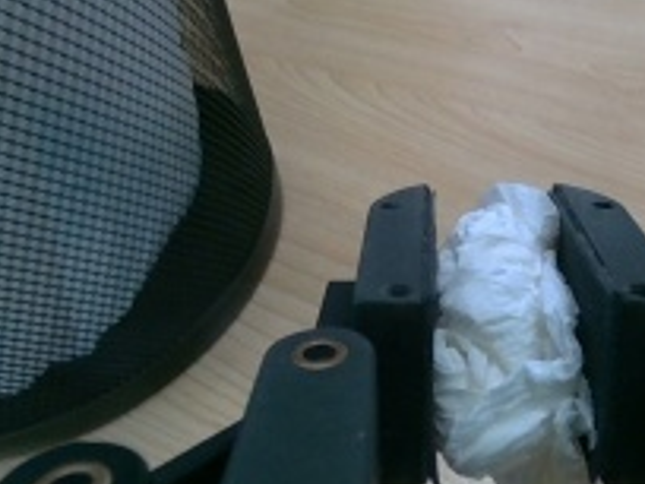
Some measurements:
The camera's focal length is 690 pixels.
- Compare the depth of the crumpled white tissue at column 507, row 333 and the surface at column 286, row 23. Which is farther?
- the surface at column 286, row 23
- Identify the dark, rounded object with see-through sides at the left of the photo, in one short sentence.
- It is a black mesh container, like a wastebasket.
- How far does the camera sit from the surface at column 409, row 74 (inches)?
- 13.5 inches
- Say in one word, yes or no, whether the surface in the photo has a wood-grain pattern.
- Yes
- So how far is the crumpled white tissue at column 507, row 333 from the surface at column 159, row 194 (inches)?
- 7.9 inches
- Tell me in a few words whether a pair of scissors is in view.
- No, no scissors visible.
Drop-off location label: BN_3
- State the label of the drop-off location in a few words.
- BN_3
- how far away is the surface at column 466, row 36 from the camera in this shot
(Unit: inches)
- 13.8 inches
